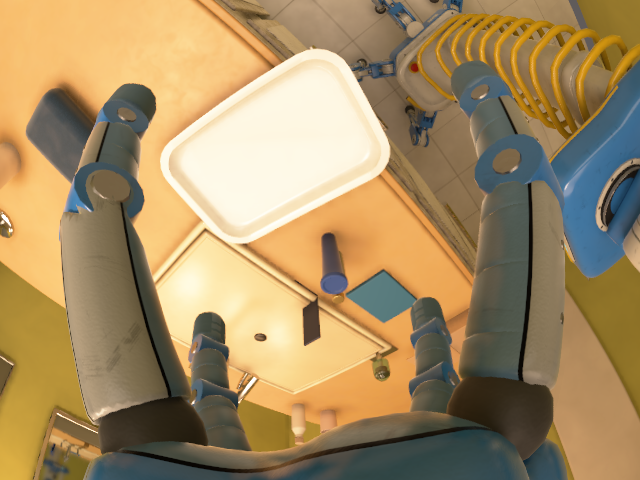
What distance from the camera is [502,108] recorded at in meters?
0.071

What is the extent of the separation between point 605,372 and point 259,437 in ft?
8.525

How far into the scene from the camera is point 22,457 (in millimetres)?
970

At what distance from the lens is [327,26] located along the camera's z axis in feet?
3.812

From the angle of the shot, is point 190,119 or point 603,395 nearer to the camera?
point 190,119

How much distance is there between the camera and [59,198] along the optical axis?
57.7cm

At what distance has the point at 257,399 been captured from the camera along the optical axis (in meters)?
1.177

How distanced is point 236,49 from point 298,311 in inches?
24.06

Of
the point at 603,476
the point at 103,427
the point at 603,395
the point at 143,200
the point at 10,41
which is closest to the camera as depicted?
the point at 103,427

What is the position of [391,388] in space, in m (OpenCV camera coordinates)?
(0.283, 0.587, 1.181)

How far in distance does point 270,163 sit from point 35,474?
2076 mm

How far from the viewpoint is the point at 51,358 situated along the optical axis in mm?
1495

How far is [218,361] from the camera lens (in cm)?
14.1

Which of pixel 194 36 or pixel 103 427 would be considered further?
pixel 194 36

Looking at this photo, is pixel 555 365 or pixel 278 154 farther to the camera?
pixel 278 154

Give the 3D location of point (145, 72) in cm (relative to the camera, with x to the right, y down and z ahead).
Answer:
(-29.7, -28.5, 45.0)

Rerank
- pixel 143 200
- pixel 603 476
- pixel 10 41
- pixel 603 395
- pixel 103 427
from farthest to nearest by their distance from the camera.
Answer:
pixel 603 395
pixel 603 476
pixel 10 41
pixel 143 200
pixel 103 427

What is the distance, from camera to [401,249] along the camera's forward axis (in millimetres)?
728

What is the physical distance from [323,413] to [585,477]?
1444mm

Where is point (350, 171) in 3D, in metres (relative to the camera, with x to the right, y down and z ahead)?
(0.056, -0.126, 0.589)

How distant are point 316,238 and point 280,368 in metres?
0.524

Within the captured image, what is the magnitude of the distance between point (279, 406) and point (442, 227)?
96.5cm

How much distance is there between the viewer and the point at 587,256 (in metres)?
0.435
